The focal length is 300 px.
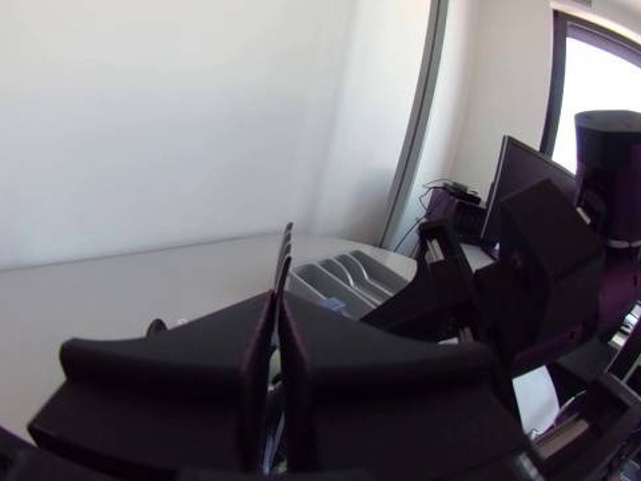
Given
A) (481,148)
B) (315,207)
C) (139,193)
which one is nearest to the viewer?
(139,193)

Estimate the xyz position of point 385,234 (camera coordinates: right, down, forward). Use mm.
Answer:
(235, -20, 1079)

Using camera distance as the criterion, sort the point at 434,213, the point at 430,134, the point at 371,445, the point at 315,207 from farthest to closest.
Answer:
the point at 430,134 → the point at 434,213 → the point at 315,207 → the point at 371,445

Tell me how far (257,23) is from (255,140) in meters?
0.325

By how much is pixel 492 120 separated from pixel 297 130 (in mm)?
1735

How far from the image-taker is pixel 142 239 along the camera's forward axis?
65.0 centimetres

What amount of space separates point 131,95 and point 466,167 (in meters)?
2.156

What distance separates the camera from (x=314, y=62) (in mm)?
797

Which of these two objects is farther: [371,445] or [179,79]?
[179,79]

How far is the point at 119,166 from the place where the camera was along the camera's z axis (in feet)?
1.759

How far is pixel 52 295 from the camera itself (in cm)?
40.5

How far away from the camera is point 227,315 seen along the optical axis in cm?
7.3

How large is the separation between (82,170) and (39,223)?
0.158m

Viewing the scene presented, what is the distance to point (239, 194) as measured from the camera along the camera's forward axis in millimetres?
816

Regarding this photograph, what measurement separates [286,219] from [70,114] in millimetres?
726

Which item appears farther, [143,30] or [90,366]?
[143,30]

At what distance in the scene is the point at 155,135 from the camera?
0.569 meters

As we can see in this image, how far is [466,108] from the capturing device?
1933 mm

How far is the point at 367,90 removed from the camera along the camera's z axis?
102.7cm

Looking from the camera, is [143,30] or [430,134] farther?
[430,134]

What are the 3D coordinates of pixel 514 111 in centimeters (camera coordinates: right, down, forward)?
(143.8, -86.6, 170.6)

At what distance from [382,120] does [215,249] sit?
849 millimetres

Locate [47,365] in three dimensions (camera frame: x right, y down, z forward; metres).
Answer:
(-0.393, 0.202, 0.284)
